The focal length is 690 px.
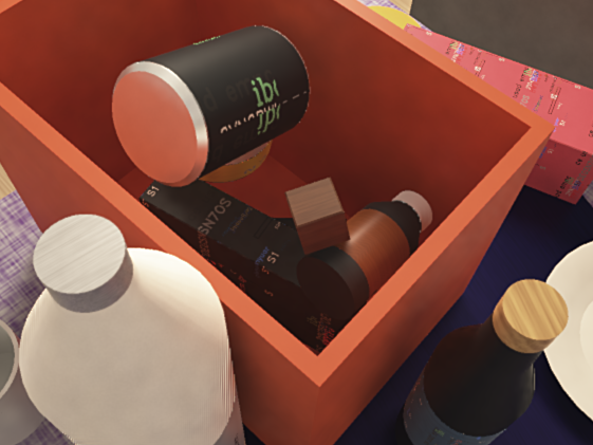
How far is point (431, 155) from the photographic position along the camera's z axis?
1.515ft

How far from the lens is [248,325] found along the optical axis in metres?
0.318

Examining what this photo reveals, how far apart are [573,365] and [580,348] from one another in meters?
0.021

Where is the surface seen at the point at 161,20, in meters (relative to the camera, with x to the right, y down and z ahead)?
(-0.103, -0.154, 0.528)

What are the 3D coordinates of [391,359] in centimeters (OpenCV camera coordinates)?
(6.4, 9.2, 46.1)

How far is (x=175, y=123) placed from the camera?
1.248 feet

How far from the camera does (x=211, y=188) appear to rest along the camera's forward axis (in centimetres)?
49.9

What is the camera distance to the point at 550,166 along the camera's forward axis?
1.947 feet

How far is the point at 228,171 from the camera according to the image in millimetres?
491

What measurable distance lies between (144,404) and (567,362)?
0.373 metres

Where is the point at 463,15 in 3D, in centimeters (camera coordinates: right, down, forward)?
(21.5, -26.7, 88.5)

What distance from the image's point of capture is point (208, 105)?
0.377 meters

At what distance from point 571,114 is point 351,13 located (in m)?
0.257

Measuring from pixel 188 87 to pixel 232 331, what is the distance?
0.132 m

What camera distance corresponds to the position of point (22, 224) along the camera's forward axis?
1.952ft

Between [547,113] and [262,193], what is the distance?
0.832 feet

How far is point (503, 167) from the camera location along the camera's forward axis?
1.201ft
